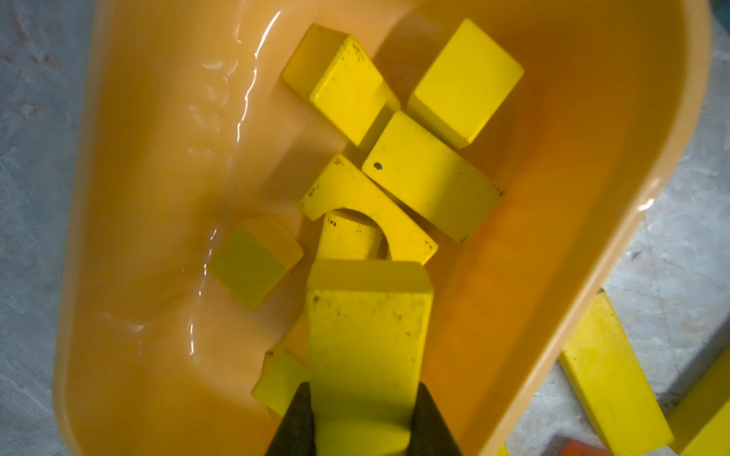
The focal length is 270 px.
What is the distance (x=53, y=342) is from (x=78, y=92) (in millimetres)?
161

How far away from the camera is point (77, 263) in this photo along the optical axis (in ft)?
0.303

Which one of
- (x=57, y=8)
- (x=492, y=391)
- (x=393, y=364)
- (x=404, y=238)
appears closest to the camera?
(x=393, y=364)

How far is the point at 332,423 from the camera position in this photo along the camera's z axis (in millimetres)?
78

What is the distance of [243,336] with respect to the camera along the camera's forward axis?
0.164m

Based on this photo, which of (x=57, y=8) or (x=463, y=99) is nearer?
(x=463, y=99)

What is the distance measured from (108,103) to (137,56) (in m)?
0.017

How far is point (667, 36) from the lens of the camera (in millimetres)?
71

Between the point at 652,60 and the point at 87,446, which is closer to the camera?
the point at 652,60

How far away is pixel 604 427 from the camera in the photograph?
0.146 m

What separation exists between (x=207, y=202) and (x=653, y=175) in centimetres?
17.3

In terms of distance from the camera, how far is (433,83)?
10.6 cm

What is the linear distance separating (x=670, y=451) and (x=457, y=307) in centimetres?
16.2

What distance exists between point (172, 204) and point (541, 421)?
0.761 ft

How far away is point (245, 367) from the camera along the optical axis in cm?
16.8

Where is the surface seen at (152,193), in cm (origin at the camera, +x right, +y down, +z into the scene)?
(-8.8, -1.3, 11.1)

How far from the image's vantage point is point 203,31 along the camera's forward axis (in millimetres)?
105

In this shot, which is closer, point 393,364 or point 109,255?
point 393,364

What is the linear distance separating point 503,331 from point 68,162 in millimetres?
247

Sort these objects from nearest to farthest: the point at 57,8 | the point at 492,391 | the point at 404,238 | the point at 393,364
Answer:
the point at 393,364 < the point at 492,391 < the point at 404,238 < the point at 57,8

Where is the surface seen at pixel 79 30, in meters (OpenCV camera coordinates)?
(-0.154, -0.099, 0.145)

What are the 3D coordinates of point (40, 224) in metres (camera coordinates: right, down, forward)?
(-0.206, -0.002, 0.167)

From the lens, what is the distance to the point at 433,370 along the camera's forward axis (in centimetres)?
13.5
